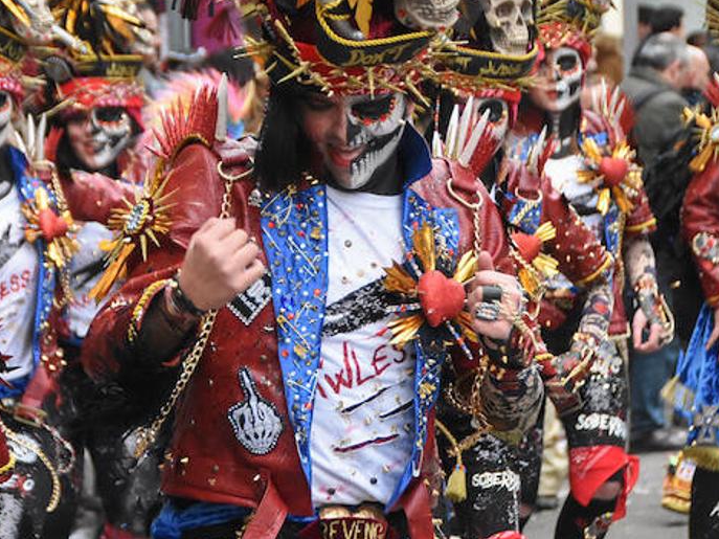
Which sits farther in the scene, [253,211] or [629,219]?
[629,219]

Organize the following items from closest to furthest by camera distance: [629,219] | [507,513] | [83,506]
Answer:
1. [507,513]
2. [629,219]
3. [83,506]

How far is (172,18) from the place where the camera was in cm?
2511

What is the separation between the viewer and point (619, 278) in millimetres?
15373

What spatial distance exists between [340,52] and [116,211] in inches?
34.2

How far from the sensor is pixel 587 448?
14373mm

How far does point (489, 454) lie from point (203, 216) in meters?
4.49

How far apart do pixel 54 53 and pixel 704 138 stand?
7.78 feet

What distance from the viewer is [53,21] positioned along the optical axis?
51.6 ft

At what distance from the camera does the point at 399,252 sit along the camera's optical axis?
8922 mm

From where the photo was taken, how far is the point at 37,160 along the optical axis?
49.6ft

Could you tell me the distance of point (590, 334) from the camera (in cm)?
1377

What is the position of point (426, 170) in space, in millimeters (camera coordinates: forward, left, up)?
(9083, -135, 200)

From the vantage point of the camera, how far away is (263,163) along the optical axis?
8866 millimetres

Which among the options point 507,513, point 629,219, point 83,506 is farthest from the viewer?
point 83,506

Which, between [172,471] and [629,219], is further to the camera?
[629,219]

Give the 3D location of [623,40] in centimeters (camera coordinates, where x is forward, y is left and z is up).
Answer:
(3188, -187, 162)

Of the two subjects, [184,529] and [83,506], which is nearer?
[184,529]

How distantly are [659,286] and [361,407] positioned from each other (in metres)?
9.36

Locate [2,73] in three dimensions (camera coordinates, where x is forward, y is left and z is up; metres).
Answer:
(14.46, 1.14, 0.63)

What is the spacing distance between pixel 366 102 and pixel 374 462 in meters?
0.70

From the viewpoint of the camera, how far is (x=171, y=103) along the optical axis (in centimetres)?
925

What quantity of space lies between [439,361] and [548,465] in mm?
12075
